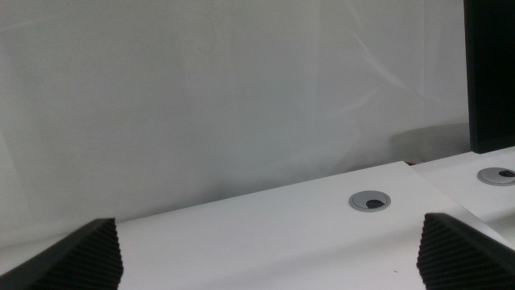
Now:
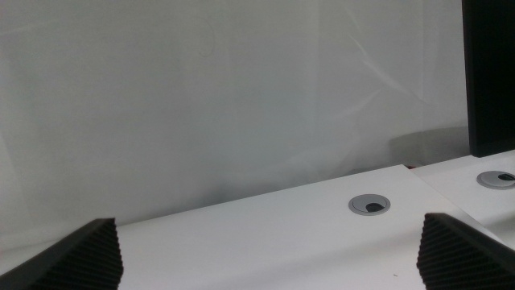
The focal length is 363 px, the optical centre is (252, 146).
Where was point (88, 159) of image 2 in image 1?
[88, 155]
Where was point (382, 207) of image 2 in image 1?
[383, 203]
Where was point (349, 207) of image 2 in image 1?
[349, 203]
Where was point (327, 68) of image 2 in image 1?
[327, 65]
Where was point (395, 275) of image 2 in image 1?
[395, 272]
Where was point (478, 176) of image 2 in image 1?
[479, 173]
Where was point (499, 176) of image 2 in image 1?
[499, 173]
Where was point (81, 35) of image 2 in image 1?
[81, 31]
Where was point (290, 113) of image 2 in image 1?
[290, 109]
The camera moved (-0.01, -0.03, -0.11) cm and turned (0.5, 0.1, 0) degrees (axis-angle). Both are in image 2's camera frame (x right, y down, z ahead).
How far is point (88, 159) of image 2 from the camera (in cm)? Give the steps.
Match in image 1: (88, 155)
Lens distortion: small
Without the rotation = (88, 155) rotated by (-0.5, -0.1, 0) degrees = (87, 158)
Shift in x = 87 - 88 = -1 px, too small to triangulate
Depth by eye ≈ 56.0 cm
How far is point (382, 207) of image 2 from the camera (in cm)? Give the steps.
Match in image 1: (383, 203)
Lens distortion: small
Without the rotation = (383, 203) rotated by (-0.5, -0.1, 0) degrees = (382, 206)
Shift in y = 206 - 207 = -1 px, too small to triangulate
Depth by eye ≈ 51.2 cm
